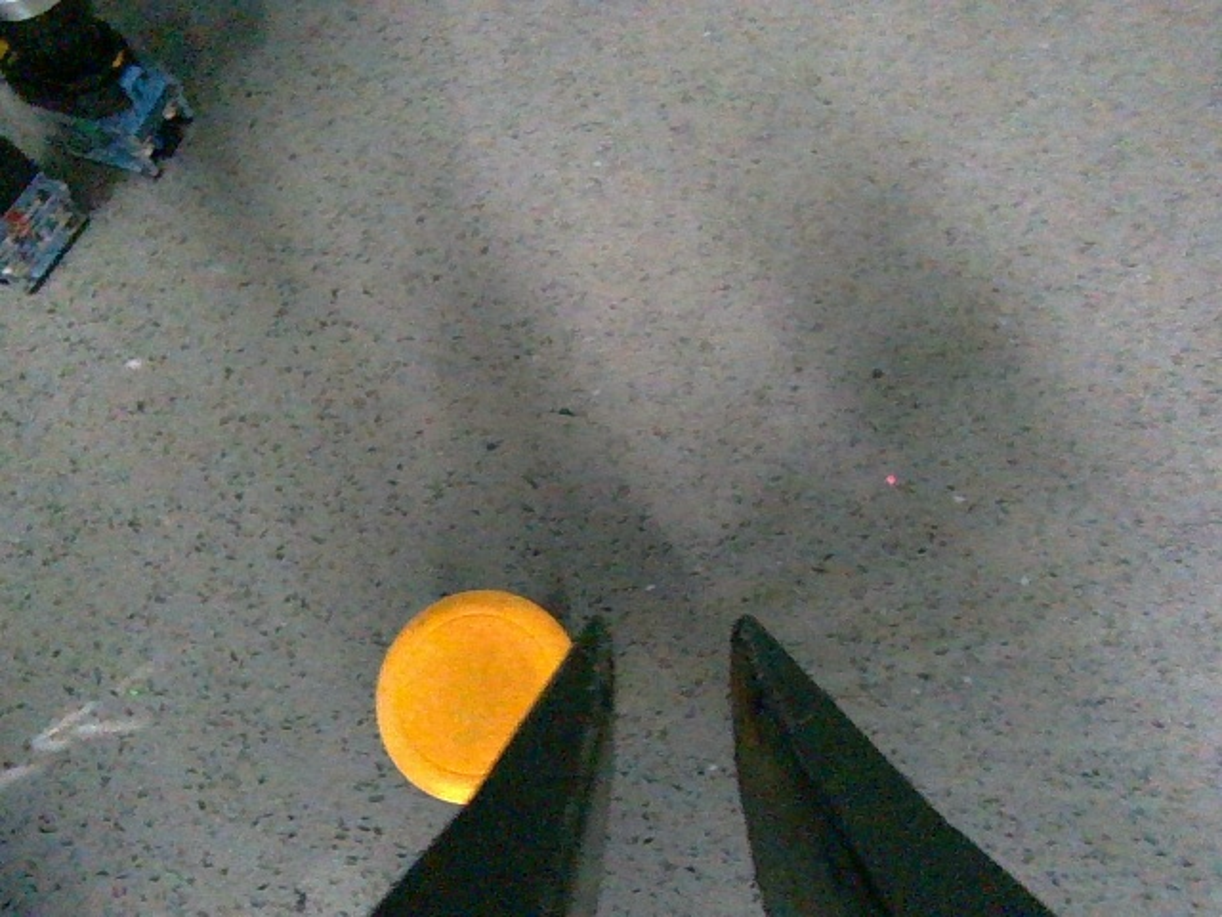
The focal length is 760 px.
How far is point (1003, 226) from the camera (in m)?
0.27
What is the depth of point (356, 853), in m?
0.20
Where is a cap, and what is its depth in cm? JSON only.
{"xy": [453, 692], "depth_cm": 14.7}
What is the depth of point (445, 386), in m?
0.25
